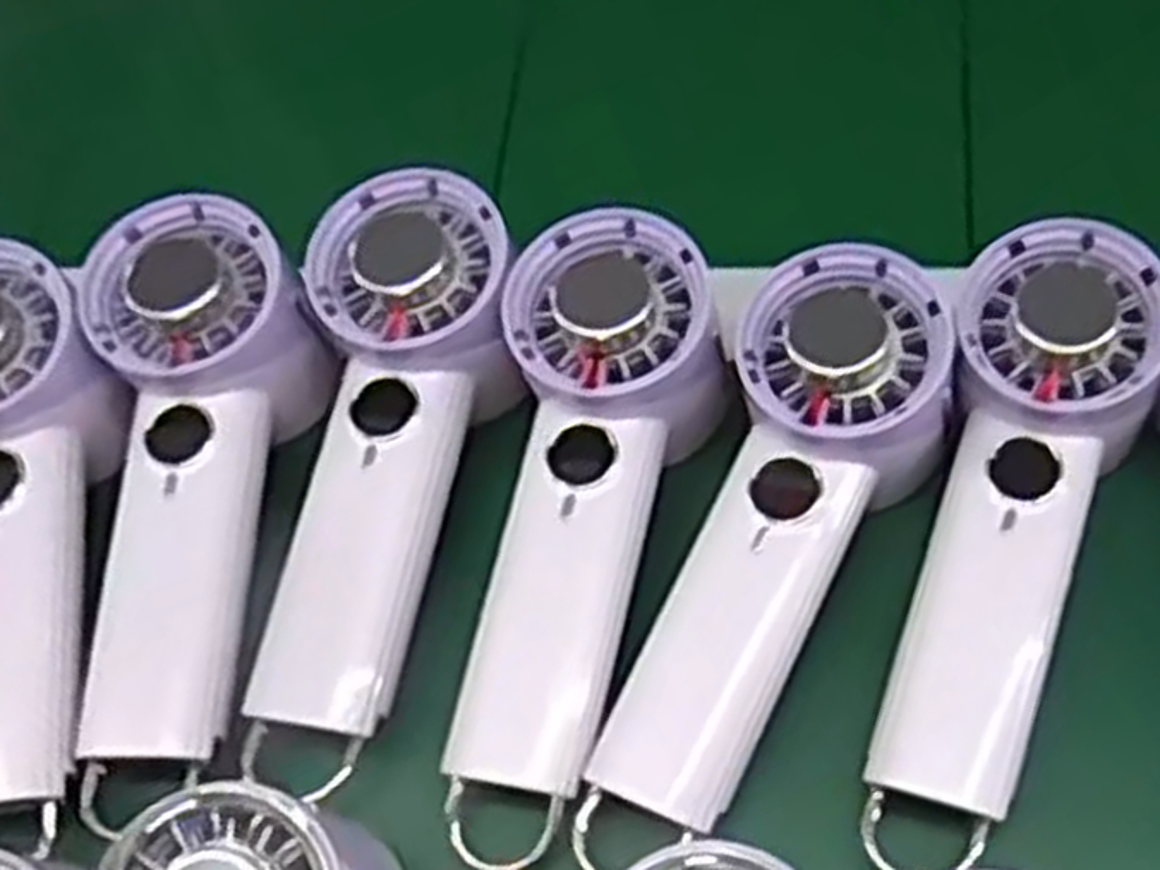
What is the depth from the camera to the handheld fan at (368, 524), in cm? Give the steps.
Edges: (413, 167), (326, 798)
Actual size parallel to the image plane ≈ 19.8 cm
Apparent size = √((413 - 326)² + (798 - 167)²) = 637 px
Focal length ≈ 1320 px
Depth = focal length × actual size / apparent size = 1320 × 19.8 / 637 = 41.0 cm
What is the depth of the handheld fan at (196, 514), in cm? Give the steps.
Edges: (196, 192), (192, 779)
Actual size parallel to the image plane ≈ 18.5 cm
Apparent size = √((196 - 192)² + (779 - 192)²) = 587 px
Depth = focal length × actual size / apparent size = 1320 × 18.5 / 587 = 41.6 cm
